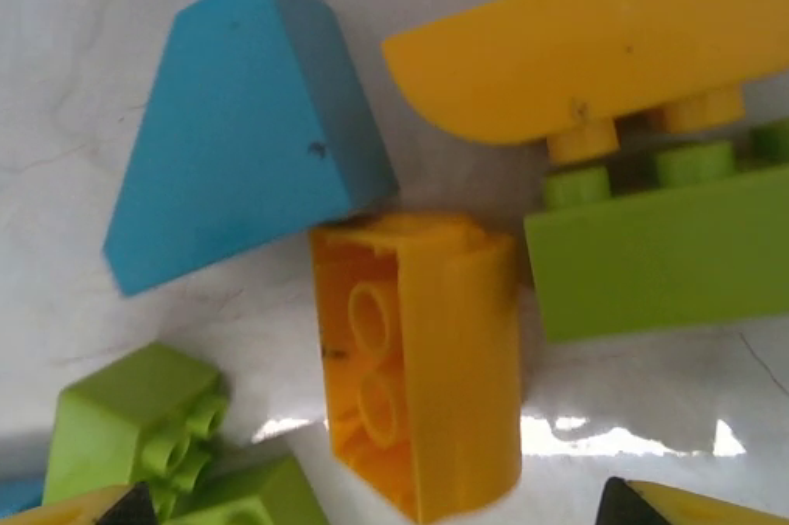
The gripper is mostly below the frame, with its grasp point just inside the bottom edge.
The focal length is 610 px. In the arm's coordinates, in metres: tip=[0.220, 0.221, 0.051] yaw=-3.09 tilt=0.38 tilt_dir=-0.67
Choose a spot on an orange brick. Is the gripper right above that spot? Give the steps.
Orange brick: at (421, 361)
Spot straight below the gripper: (394, 477)
Gap right in the image ≈ 0.006 m
Gap up in the image ≈ 0.023 m
Image right, in the arm's axes = (cos(yaw), sin(yaw)) = (cos(-3.09), sin(-3.09)) = (-0.999, -0.052)
Image up, in the arm's axes = (-sin(yaw), cos(yaw)) = (0.052, -0.999)
Move = gap right × image right + gap up × image up = 0.006 × (-0.999, -0.052) + 0.023 × (0.052, -0.999) = (-0.005, -0.023) m
Goal = tip + move = (0.220, 0.221) + (-0.005, -0.023) = (0.215, 0.198) m
Length of the move = √((-0.005)² + (-0.023)²) = 0.024 m
Lined up (within 0.02 m)? 0.024 ≥ 0.02, so no
